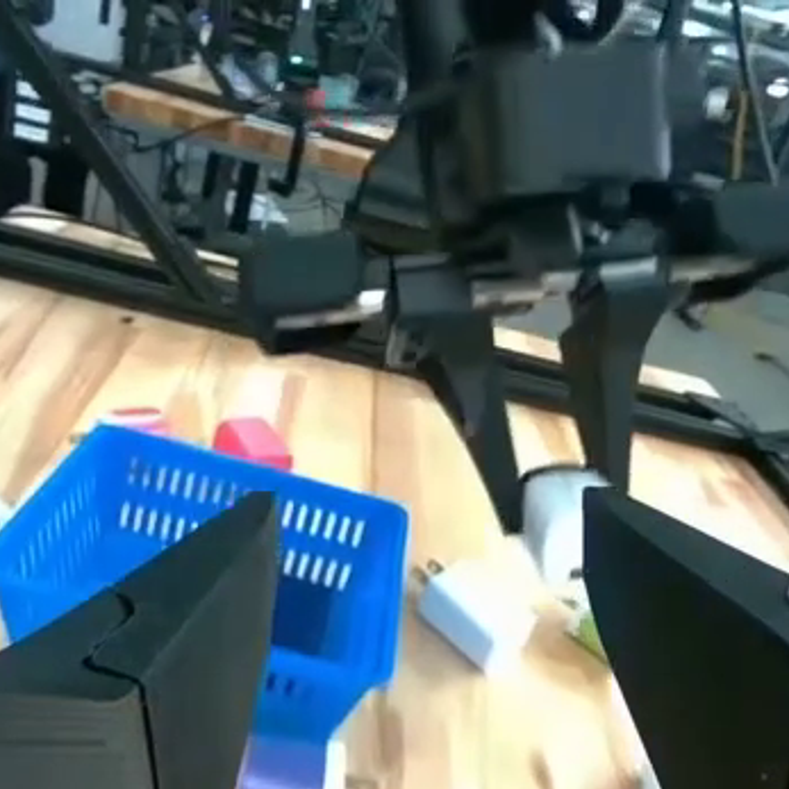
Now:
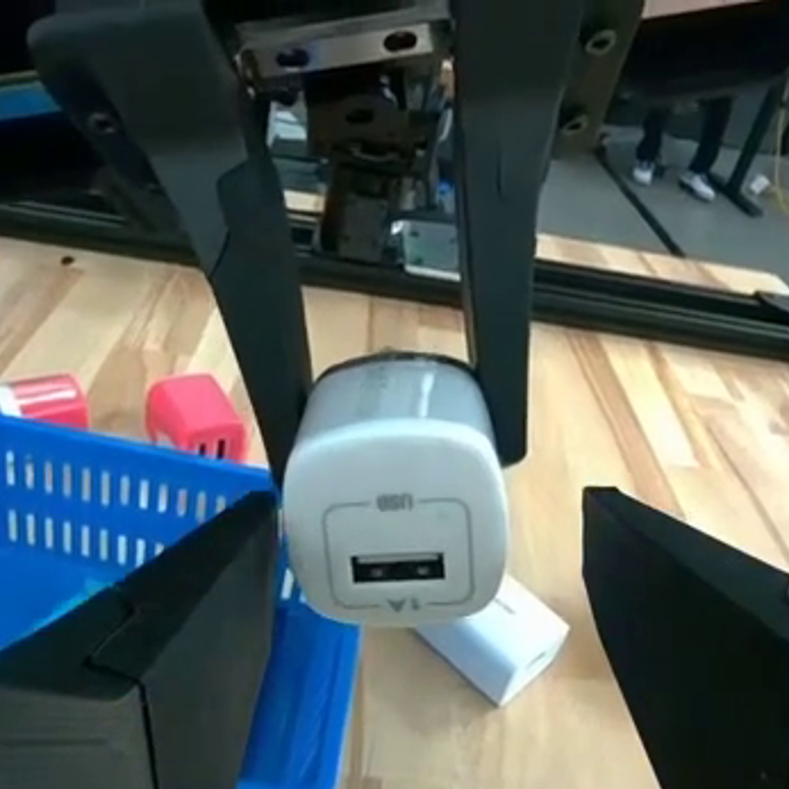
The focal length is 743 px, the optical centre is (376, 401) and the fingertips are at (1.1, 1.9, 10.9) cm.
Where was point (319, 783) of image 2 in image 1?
[382, 674]
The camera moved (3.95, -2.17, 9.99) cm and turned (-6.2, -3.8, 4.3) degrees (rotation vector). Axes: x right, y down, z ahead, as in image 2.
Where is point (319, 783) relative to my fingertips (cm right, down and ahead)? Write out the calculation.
Same point in image 1: (382, 674)
Lens distortion: small
With the camera's turn undone = (382, 674) rotated by (6.2, 3.8, -4.3) degrees = (447, 584)
Shift in y = 584 - 783 = -199 px
Pixels from centre = 584 - 401 = 183 px
Depth = (focal length × move down - pixels from centre × move ahead) / shift = (743 × (-2.17) - 183 × 9.99) / (-199) = (-1612.31 - 1828.17) / (-199) = -3440.48 / (-199) = 17.3 cm
Right of the camera = (x - centre x) × depth / focal length = (319 - 376) × 17.3 / 743 = -1.3 cm
Down from the camera = (y - centre y) × depth / focal length = (783 - 401) × 17.3 / 743 = 8.9 cm
Offset = (right, down, depth) - fingertips = (-1.3, 8.9, 17.3) - (1.1, 1.9, 10.9) = (-2.4, 7.0, 6.4) cm
Between the fingers? no
